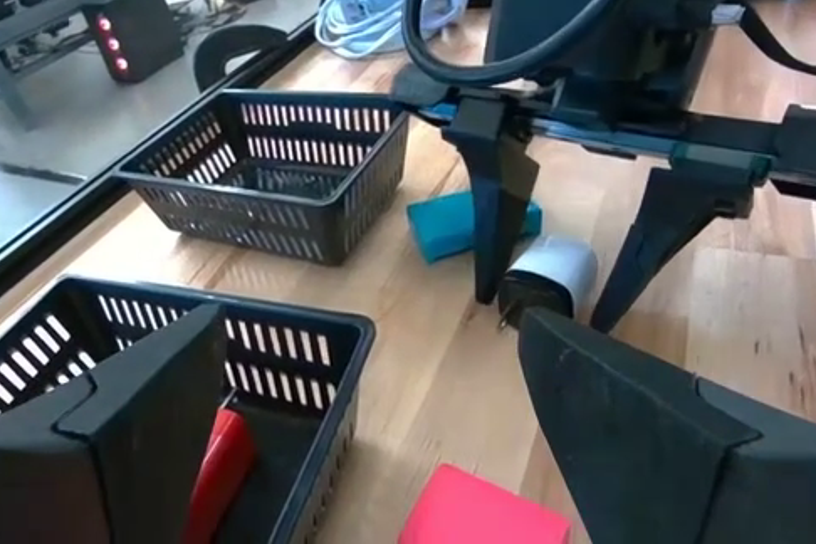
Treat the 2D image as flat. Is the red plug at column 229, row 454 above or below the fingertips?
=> Below.
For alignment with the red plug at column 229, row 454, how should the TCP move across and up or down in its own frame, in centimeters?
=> Left by 4.6cm; down by 8.2cm.
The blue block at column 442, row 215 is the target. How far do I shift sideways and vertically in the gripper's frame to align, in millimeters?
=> Right by 49mm; down by 27mm.
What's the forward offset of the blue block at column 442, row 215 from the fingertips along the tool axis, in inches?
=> Roughly 7.0in.
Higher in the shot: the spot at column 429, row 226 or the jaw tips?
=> The spot at column 429, row 226.
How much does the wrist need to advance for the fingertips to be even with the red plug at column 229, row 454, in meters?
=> Roughly 0.061m.
